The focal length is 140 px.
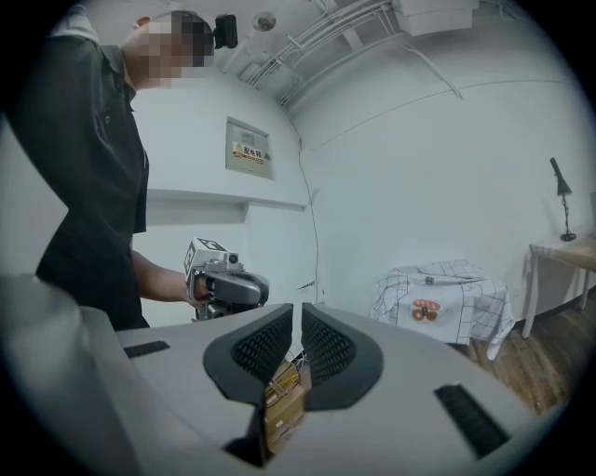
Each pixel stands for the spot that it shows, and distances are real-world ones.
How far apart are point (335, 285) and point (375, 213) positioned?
823 millimetres

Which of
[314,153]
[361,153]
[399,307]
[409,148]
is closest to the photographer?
[399,307]

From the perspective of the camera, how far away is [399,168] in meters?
0.96

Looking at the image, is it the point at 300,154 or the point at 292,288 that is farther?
the point at 300,154

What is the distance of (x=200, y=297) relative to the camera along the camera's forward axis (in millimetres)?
188

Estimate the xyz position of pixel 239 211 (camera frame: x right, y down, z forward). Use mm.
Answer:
(-468, -199, 1062)

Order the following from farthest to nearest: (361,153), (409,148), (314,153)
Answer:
(314,153)
(361,153)
(409,148)

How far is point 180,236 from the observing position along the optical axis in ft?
2.42

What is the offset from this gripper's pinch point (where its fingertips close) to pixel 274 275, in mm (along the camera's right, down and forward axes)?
(-186, 258, 976)

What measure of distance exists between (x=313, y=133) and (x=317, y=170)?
0.49 m

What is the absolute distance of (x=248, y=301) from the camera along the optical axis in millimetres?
148

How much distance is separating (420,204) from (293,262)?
45.96 inches

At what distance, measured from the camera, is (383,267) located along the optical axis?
110.3 centimetres

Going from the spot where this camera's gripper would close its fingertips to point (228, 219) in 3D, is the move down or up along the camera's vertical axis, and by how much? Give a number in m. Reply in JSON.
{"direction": "up", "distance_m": 0.177}

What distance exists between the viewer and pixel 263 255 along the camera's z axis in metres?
1.04

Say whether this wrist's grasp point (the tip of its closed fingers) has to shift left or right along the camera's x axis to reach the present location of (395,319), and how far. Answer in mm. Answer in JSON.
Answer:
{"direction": "right", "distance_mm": 463}

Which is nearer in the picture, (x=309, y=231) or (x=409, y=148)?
(x=409, y=148)

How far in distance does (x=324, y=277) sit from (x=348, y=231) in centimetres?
56.9

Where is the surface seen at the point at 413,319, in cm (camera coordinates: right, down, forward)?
(53.0, 38.3, 48.5)

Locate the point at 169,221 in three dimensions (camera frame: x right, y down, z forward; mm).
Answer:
(-806, -92, 699)

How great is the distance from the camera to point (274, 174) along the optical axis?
3.962 ft

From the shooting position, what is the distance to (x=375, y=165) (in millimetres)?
1082

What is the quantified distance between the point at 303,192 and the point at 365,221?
69.5cm

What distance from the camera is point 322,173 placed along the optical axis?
4.667 feet

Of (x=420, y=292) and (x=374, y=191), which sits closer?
(x=420, y=292)

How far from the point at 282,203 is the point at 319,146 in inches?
32.24

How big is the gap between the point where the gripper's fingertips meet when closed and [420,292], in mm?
778
